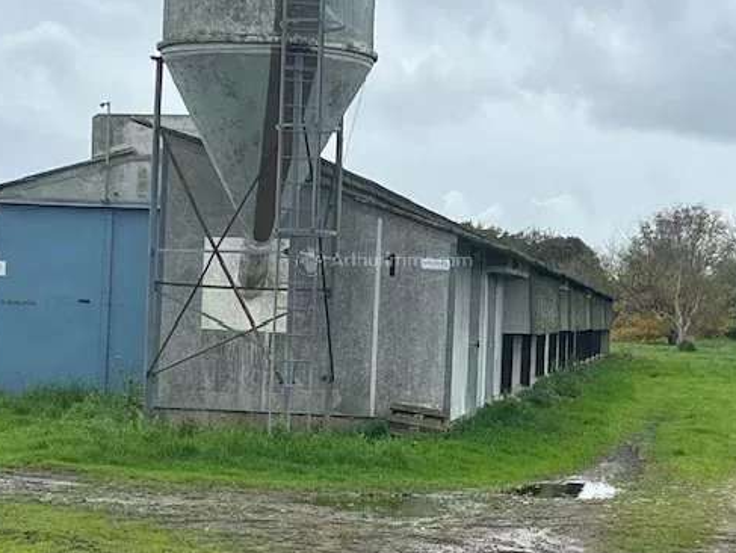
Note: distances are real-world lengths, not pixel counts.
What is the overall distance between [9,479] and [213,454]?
8.64 feet

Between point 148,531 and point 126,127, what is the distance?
1568 cm

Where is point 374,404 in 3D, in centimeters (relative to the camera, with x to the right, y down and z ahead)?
(8, 168, 1995)

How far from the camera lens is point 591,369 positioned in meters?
43.0

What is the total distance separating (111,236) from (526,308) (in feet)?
25.9

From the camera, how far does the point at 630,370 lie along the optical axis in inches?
1815

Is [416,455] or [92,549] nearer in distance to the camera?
[92,549]

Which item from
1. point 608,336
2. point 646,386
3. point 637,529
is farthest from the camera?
point 608,336

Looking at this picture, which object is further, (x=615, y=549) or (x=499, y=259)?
(x=499, y=259)

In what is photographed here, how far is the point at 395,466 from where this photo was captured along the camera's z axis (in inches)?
693

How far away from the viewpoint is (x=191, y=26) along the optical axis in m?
18.9

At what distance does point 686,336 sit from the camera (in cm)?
7132

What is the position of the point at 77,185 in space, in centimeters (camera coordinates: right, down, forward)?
(-462, -146, 2417)

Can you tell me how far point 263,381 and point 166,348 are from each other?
147cm

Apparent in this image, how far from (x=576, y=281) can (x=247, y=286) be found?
19004mm

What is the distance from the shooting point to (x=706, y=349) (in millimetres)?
63611

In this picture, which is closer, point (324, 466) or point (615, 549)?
point (615, 549)

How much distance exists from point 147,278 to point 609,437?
302 inches

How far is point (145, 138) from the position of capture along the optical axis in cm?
2691

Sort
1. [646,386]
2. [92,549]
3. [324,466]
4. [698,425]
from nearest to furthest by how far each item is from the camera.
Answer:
1. [92,549]
2. [324,466]
3. [698,425]
4. [646,386]

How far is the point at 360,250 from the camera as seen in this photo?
20095 mm

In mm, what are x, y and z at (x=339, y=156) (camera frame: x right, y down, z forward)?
(-370, -1547, 19479)

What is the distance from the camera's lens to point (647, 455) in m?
21.4
